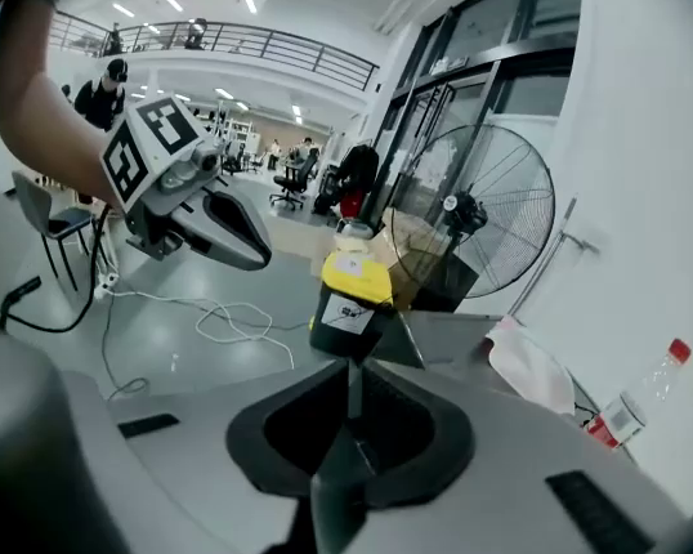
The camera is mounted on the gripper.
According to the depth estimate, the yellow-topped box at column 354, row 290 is 0.94 meters from the camera.
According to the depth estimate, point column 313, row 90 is 3.44 meters from the camera.
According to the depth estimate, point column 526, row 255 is 0.63 meters from the camera.
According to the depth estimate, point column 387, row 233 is 1.58 meters from the camera.
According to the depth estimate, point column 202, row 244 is 0.17 meters from the camera.
